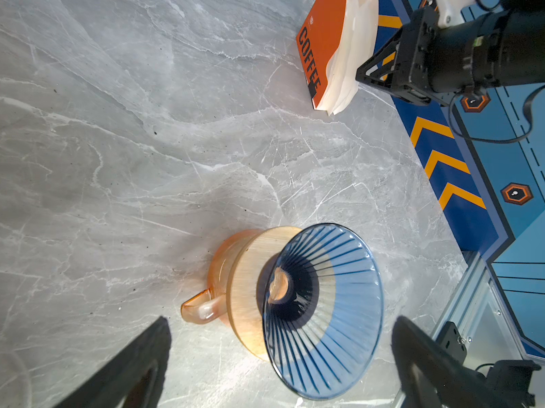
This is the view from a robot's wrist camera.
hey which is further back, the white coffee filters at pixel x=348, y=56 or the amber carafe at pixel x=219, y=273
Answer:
I'd go with the white coffee filters.
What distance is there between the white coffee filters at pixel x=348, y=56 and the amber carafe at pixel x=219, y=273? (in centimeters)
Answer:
That's roughly 30.4 centimeters.
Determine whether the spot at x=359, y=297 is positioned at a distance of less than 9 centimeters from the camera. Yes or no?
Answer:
no
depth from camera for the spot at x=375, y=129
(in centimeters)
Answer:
44.3 centimeters, roughly.
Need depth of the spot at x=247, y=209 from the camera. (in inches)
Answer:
Roughly 11.6 inches.
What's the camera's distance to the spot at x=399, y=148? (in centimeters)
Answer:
Roughly 46.8 centimeters from the viewpoint.
